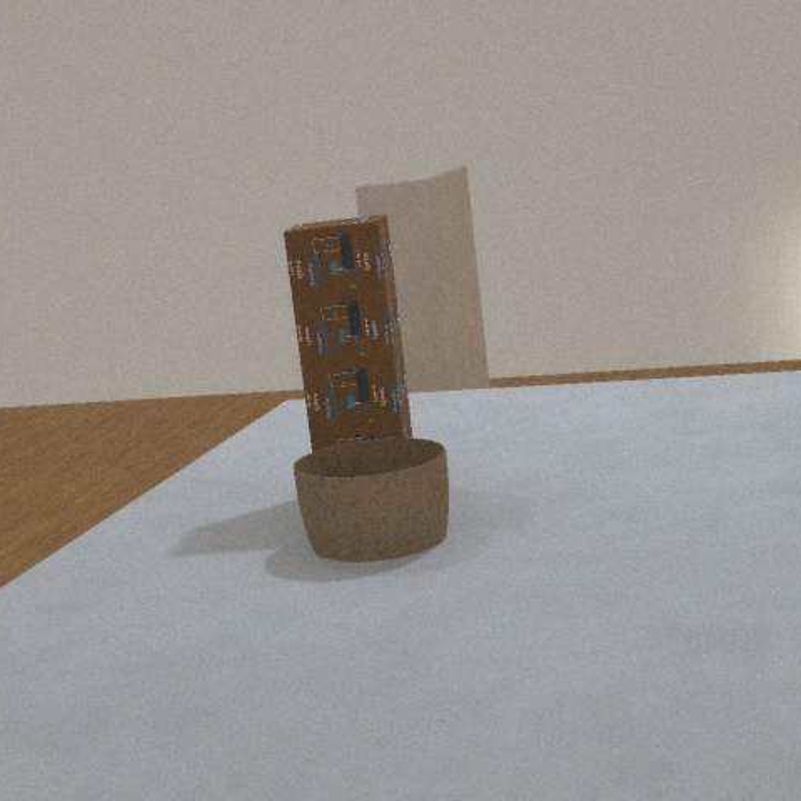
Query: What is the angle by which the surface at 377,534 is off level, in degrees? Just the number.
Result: 82
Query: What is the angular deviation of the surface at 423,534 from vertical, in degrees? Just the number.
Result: 11
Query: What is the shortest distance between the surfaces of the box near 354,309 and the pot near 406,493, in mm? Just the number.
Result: 40
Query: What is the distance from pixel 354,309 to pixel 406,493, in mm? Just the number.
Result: 185
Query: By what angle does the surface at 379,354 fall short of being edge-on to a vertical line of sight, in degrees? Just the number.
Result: 0
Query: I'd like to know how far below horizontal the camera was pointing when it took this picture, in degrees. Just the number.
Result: 11
